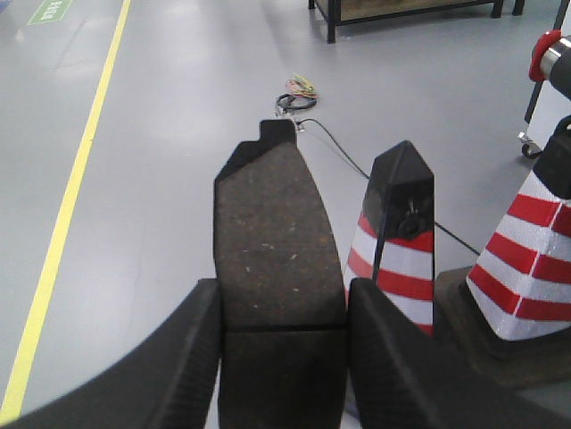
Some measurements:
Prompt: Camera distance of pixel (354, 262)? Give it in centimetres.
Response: That's 99.9 cm.

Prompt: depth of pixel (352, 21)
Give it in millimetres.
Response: Around 2668 mm.

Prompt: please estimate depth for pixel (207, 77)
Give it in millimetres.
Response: That's 2505 mm.

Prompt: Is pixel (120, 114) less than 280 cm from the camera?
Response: yes

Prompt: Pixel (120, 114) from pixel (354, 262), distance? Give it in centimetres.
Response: Roughly 172.2 cm.

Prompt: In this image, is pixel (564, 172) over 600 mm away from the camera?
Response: yes

